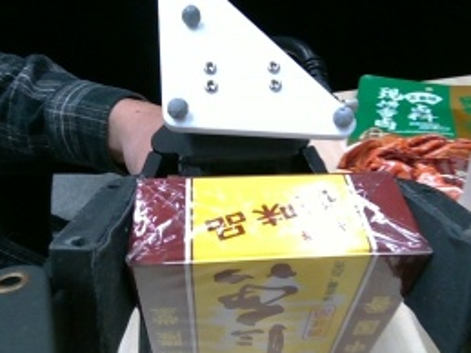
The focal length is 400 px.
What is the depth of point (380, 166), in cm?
35.9
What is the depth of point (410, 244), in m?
0.080
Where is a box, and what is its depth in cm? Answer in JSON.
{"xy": [277, 259], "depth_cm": 7.7}
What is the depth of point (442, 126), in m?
0.401
